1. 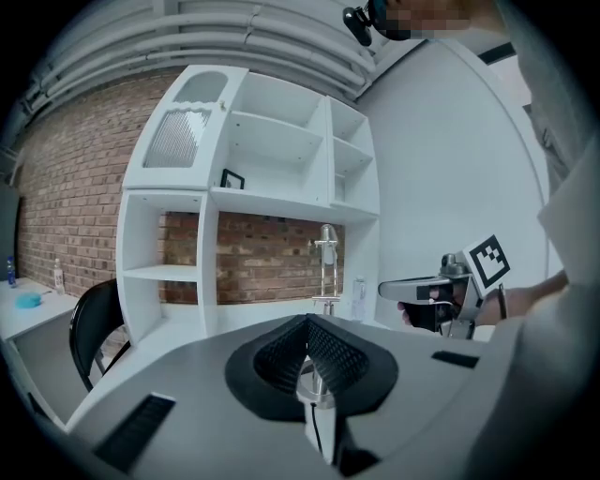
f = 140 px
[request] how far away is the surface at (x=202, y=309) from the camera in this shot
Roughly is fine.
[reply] 327 mm
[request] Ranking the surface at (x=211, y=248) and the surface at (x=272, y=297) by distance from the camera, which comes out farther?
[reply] The surface at (x=272, y=297)
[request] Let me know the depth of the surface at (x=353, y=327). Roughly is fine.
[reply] 81 mm
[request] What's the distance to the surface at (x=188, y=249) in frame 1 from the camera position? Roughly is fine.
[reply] 559 mm
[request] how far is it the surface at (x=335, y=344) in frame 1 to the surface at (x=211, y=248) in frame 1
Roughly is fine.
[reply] 517 mm
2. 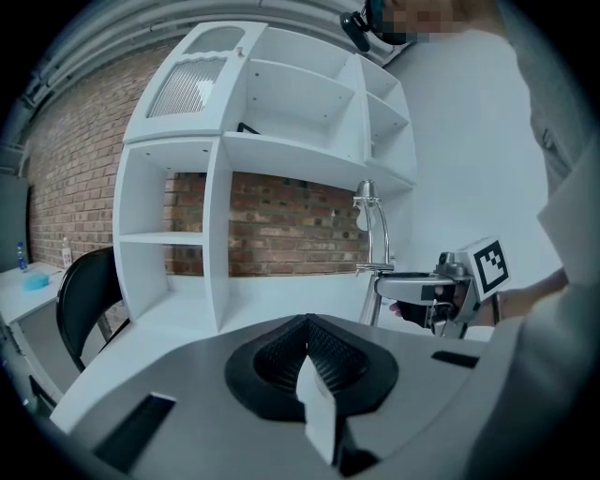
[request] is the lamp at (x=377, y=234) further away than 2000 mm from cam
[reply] No
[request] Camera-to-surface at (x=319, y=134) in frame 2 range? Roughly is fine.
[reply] 565 mm
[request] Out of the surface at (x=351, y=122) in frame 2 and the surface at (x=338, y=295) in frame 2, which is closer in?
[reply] The surface at (x=351, y=122) in frame 2
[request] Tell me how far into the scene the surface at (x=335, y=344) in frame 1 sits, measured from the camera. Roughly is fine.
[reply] 68 mm
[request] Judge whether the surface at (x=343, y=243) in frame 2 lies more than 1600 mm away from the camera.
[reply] No
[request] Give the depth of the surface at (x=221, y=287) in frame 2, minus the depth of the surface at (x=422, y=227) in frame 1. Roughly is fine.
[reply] -279 mm
